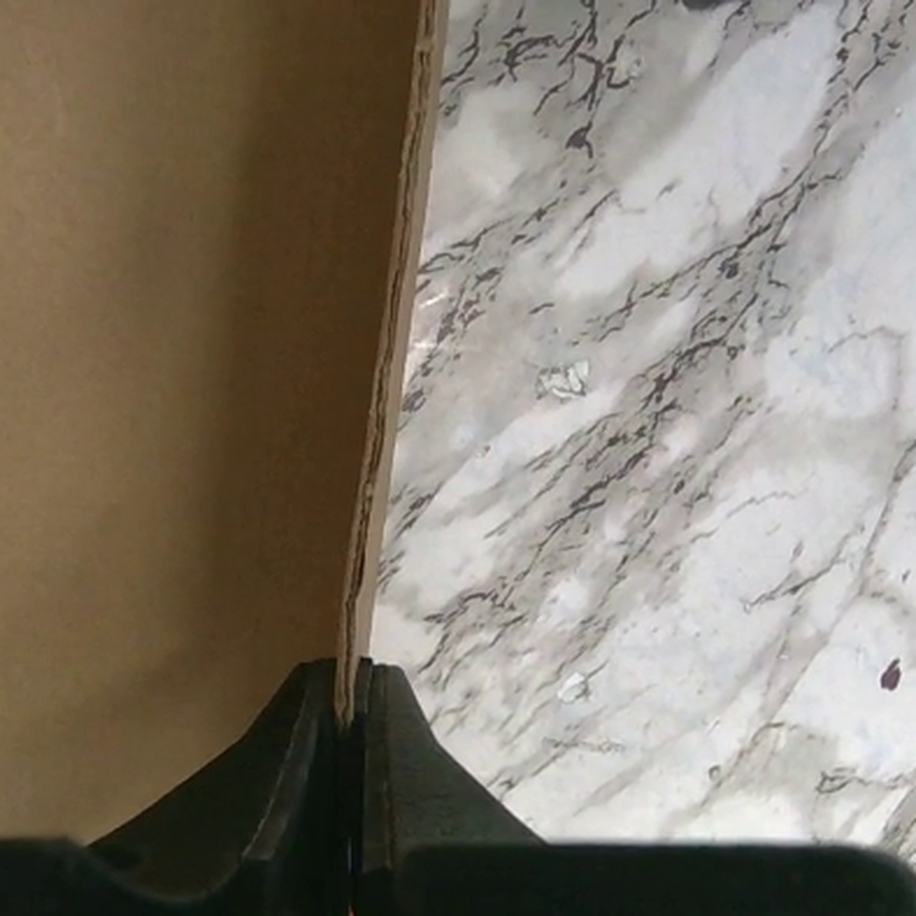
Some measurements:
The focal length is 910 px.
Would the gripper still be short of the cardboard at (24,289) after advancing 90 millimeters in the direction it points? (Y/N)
N
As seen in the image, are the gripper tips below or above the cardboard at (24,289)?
In the image, the gripper tips are below the cardboard at (24,289).
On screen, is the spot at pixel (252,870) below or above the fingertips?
In the image, the spot at pixel (252,870) is below the fingertips.
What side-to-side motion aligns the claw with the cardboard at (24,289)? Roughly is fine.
Something like 47 millimeters to the left.
